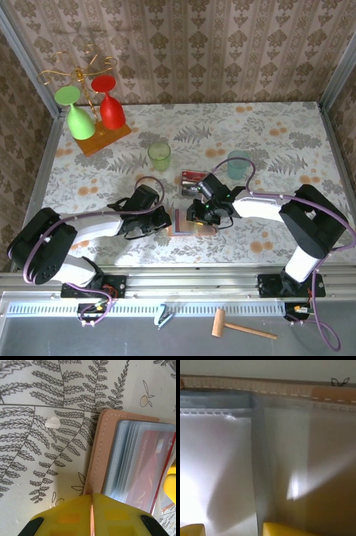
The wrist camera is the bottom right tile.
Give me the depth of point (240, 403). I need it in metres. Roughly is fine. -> I'd say 0.08 metres.
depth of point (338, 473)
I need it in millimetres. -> Close to 78 millimetres.
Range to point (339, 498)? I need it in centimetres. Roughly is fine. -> Somewhere near 8 centimetres.
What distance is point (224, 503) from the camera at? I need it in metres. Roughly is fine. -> The camera is 0.10 metres from point (224, 503).
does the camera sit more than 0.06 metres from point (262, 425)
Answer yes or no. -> yes
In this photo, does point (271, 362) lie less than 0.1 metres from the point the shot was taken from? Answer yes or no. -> yes
